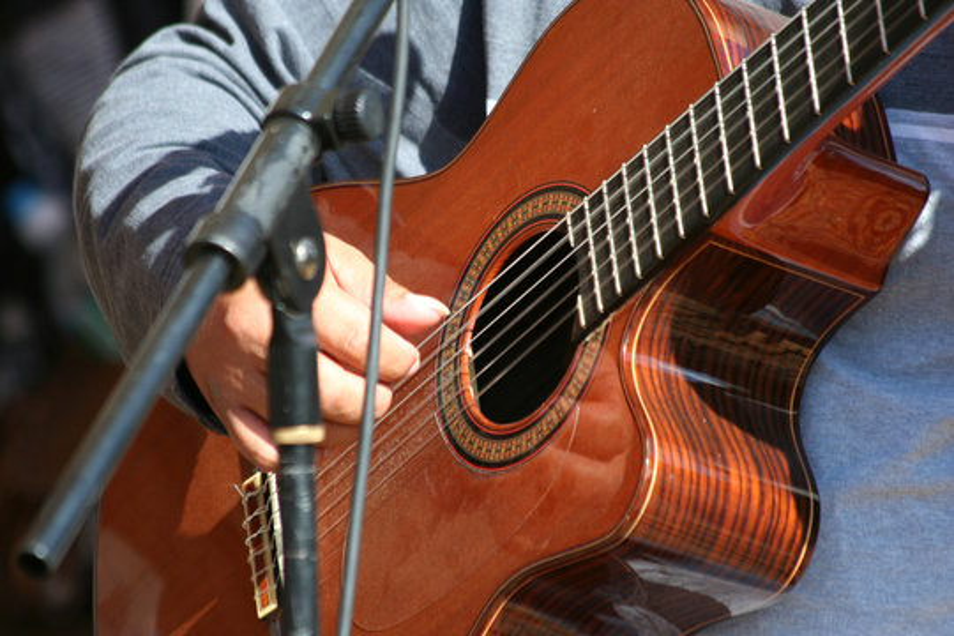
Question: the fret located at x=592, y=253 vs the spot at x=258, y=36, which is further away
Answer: spot at x=258, y=36

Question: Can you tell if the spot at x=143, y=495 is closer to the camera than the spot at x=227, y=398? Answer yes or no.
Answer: no

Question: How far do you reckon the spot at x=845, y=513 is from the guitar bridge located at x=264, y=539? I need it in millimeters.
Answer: 274

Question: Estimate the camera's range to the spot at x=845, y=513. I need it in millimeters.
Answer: 749

